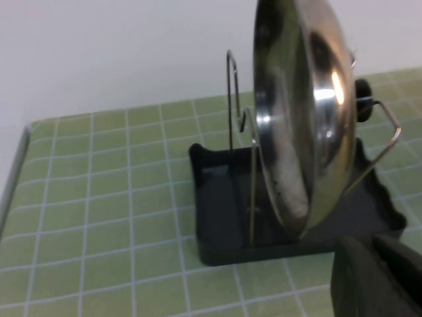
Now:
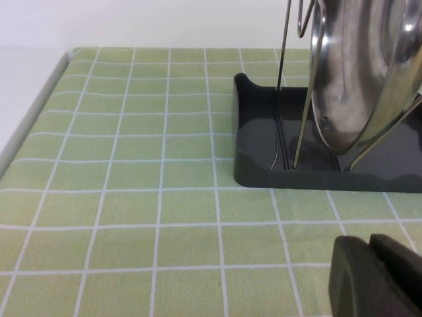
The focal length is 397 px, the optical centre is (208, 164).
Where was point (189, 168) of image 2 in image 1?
[157, 253]
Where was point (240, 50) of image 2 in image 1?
[193, 102]
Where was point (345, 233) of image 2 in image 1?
[301, 304]
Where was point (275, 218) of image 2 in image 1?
[239, 299]
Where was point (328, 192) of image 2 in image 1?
[284, 260]
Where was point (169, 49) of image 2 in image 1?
[126, 111]
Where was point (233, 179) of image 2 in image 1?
[198, 259]
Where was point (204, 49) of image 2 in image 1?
[159, 106]
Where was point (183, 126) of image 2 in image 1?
[147, 204]
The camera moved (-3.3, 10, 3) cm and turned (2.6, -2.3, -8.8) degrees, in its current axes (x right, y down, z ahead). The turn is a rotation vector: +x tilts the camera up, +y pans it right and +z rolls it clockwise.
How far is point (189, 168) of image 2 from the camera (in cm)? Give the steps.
In image 1: (157, 253)
Lens distortion: small
With the camera's turn undone = (157, 253) rotated by (-2.6, 2.3, 8.8) degrees = (158, 264)
Disparity in y = 264 − 168 = 96 px
Pixels from centre = 264 − 164 = 100 px
Depth = (focal length × move down − pixels from centre × move ahead) / disparity = (397 × 10 − 100 × 3) / 96 = (3970 − 300) / 96 = 3670 / 96 = 38.2 cm
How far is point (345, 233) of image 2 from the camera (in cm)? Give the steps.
In image 1: (301, 304)
Lens distortion: small
With the camera's turn undone = (301, 304) rotated by (-2.6, 2.3, 8.8) degrees = (295, 340)
Disparity in y = 340 − 233 = 107 px
Pixels from centre = 340 − 164 = 176 px
Depth = (focal length × move down − pixels from centre × move ahead) / disparity = (397 × 10 − 176 × 3) / 107 = (3970 − 528) / 107 = 3442 / 107 = 32.2 cm
